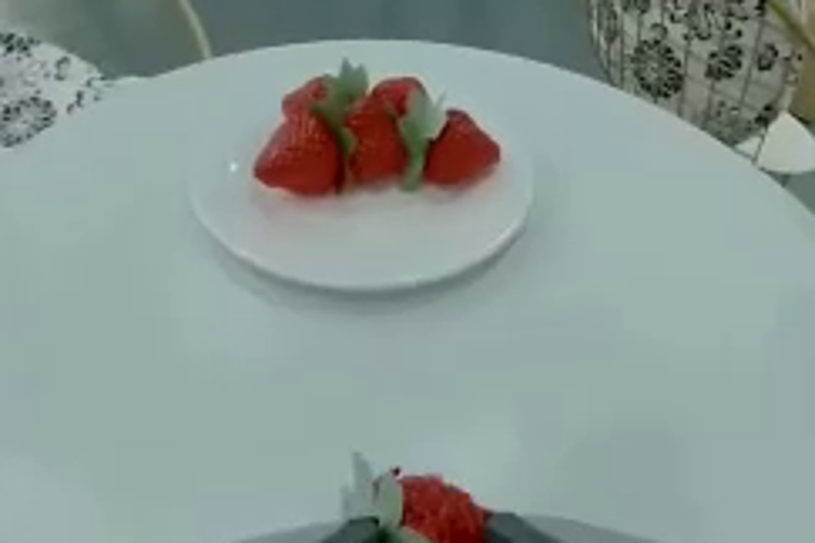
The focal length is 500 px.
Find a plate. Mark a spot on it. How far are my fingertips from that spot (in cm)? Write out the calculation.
Where the fingertips would meet: at (458, 506), depth ≈ 11.0 cm
Plate: at (367, 239), depth ≈ 19.4 cm
Ahead = object depth - fingertip depth = 19.4 - 11.0 = 8.4 cm
Right of the fingertips ≈ -3.0 cm
Down from the fingertips ≈ -6.7 cm
Distance = √(ahead² + right² + down²) = √(8.4² + (-3.0)² + (-6.7)²) = 11.2 cm
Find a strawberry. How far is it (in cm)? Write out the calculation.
Position in the image: (300, 162)
Edges: (272, 135), (342, 182)
Span in the image = √((342 - 272)² + (182 - 135)²) = 84 px
Actual span ≈ 3.4 cm
Distance from the camera = focal length · actual span / span in the image = 500 · 3.4 / 84 = 20.2 cm
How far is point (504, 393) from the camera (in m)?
0.17
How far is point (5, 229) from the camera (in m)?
0.19
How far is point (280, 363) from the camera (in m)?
0.17
